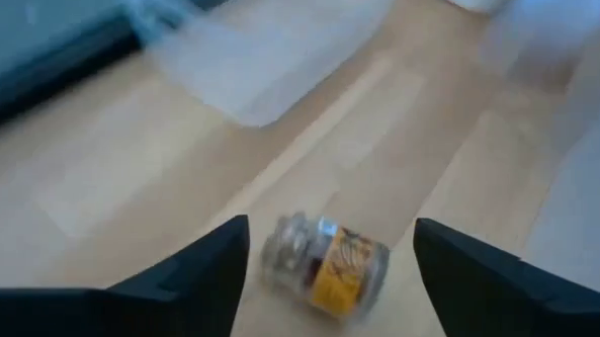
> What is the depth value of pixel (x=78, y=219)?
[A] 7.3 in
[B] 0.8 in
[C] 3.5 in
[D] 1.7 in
A
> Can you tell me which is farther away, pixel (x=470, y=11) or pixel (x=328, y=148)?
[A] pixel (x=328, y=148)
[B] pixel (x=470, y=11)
B
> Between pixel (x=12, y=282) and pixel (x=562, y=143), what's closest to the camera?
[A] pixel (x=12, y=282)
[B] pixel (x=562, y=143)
A
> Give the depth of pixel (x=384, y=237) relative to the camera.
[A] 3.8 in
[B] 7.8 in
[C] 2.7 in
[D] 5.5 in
B
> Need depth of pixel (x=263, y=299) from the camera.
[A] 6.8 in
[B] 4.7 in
A
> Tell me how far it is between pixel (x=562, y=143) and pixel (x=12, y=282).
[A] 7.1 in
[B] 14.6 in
B
